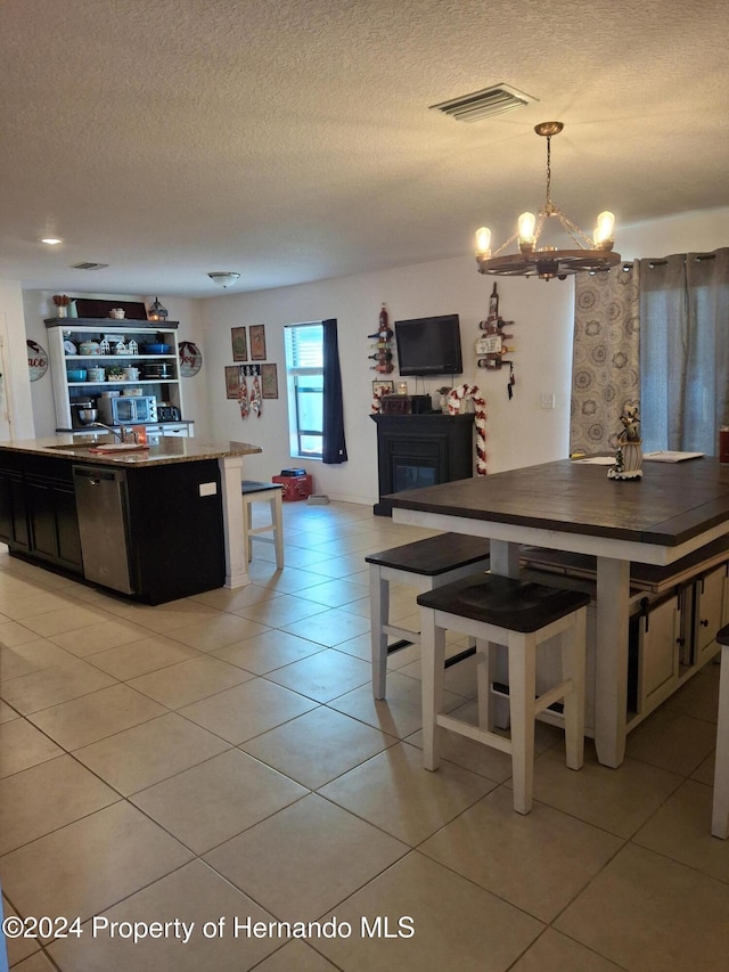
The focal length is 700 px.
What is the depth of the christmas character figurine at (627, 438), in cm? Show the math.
Edge pixels: (625, 405), (624, 481)
Actual size ≈ 31.3 cm
Size in pixels = √((625 − 624)² + (481 − 405)²) = 76 px
Depth = focal length × actual size ÷ size in pixels = 700 × 31.3 ÷ 76 = 288.3 cm
